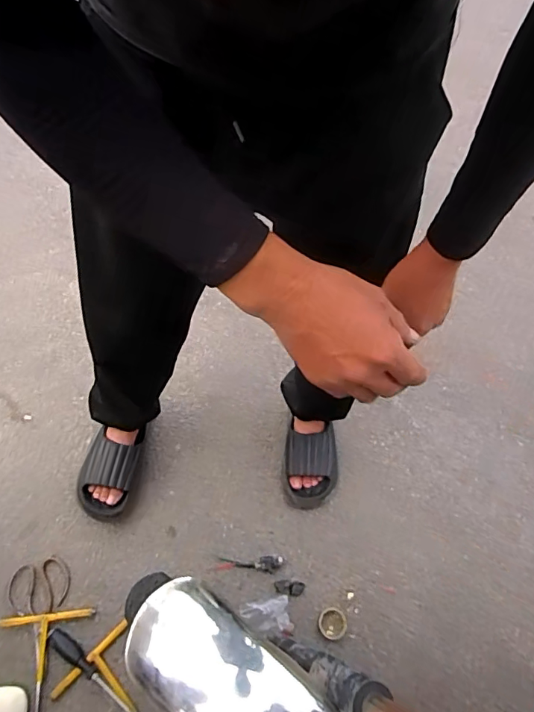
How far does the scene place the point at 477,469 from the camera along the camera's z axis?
1097mm

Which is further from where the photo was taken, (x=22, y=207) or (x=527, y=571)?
(x=22, y=207)

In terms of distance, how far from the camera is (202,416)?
114.8cm

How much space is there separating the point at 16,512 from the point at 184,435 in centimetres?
38.2

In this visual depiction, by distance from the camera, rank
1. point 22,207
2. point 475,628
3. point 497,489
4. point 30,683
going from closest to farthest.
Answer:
point 30,683, point 475,628, point 497,489, point 22,207

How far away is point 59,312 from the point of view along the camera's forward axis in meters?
1.294

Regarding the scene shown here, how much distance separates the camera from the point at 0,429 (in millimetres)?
1095

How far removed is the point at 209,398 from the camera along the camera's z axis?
3.843 feet

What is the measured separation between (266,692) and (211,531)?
472mm

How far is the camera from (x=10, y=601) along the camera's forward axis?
90.3 centimetres

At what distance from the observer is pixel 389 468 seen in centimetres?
110.4

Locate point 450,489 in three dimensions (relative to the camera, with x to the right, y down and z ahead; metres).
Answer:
(0.417, 0.303, 1.079)

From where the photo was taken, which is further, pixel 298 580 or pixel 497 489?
pixel 497 489

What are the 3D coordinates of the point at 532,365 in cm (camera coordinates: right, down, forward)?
(71.5, 2.5, 127.4)

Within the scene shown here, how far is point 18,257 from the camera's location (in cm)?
139.9

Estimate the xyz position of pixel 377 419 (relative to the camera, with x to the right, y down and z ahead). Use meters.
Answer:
(0.272, 0.156, 1.162)

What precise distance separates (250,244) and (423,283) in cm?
24.8

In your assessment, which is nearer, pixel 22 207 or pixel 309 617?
pixel 309 617

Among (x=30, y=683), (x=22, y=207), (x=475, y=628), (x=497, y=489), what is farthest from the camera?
(x=22, y=207)

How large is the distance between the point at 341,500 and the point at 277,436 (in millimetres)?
209

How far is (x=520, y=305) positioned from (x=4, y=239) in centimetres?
154.7

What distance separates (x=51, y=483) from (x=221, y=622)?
26.12 inches

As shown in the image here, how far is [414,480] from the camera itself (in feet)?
3.579
